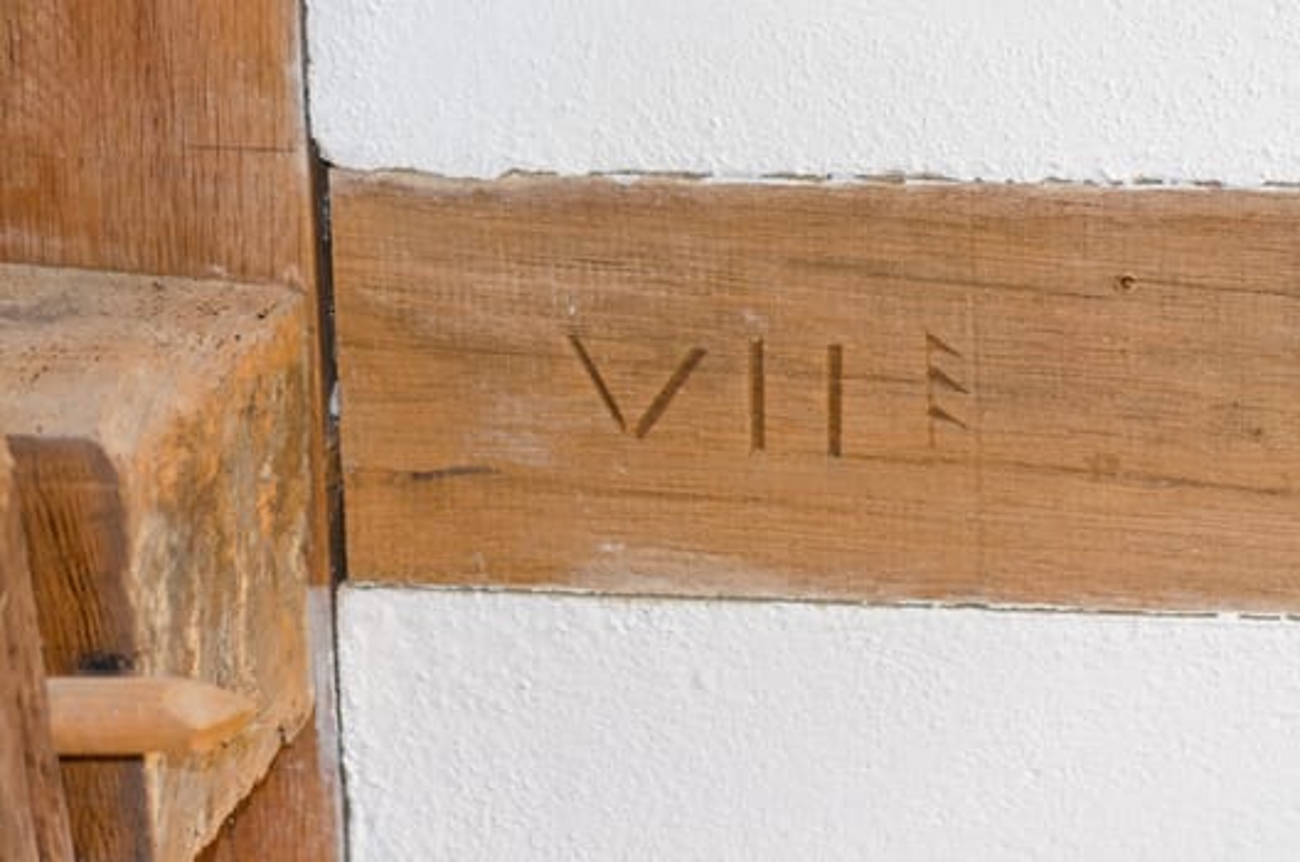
The wooden peg is roughly 25 mm across.
From the viewpoint of this photo, the wooden peg is 870 mm away.
